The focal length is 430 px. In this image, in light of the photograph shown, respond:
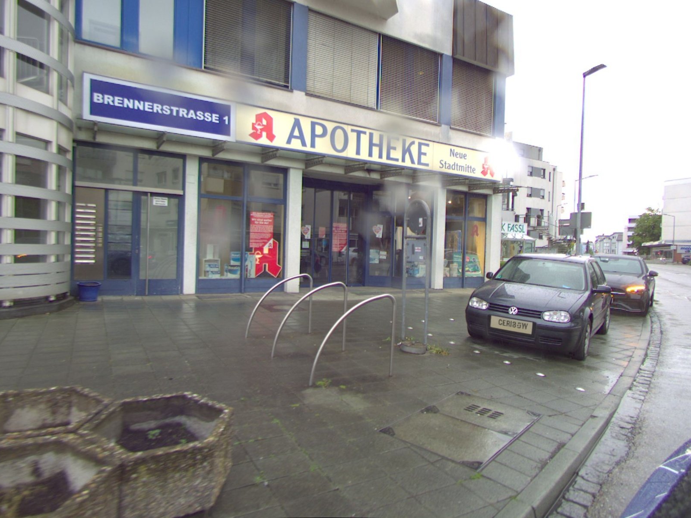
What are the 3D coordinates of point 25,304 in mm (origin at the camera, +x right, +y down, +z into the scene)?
(-4847, 672, 6328)

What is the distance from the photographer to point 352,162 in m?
11.4

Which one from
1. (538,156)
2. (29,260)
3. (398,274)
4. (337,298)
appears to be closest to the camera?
(29,260)

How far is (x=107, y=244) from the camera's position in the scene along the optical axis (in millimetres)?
8663

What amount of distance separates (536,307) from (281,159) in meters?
6.74

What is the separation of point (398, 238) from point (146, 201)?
7322mm

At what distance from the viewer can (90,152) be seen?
936 cm

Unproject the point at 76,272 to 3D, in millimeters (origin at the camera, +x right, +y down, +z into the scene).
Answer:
(-5392, 265, 8386)

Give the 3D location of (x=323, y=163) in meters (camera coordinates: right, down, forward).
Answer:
(-0.57, -2.36, 11.00)

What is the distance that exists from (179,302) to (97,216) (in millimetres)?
2377

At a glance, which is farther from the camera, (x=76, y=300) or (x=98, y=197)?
(x=98, y=197)

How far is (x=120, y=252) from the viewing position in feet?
28.9

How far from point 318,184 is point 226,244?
3.17m

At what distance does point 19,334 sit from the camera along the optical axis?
5.26 metres

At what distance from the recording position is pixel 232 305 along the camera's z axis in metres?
8.35

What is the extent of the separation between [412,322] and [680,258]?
93.0 meters

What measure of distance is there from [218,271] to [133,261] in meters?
3.32

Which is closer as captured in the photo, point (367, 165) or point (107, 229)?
point (107, 229)

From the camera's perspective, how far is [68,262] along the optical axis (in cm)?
735

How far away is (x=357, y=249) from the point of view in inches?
658

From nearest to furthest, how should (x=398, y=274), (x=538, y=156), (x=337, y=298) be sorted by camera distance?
(x=337, y=298) → (x=398, y=274) → (x=538, y=156)

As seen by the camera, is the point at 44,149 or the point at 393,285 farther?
the point at 393,285

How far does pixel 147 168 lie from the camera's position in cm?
1035
